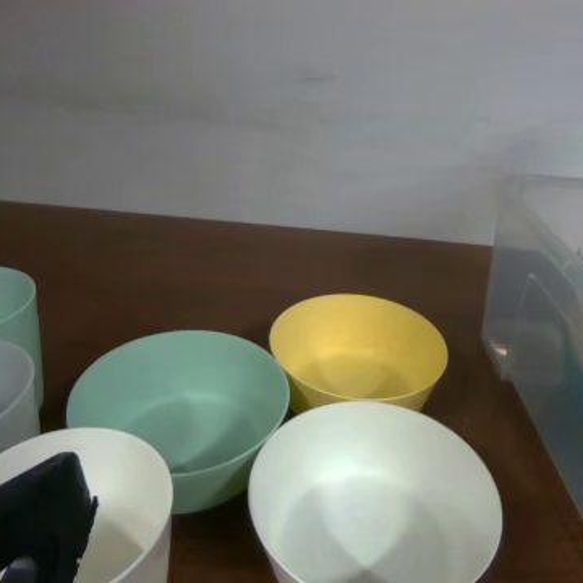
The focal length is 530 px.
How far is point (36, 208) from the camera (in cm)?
60.6
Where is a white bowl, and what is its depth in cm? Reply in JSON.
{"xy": [374, 507], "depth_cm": 28.7}
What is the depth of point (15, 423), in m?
0.224
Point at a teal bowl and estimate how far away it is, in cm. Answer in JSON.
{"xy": [185, 387], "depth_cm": 34.7}
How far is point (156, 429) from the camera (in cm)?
32.5
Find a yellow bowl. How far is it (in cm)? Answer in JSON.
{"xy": [357, 348], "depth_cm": 40.9}
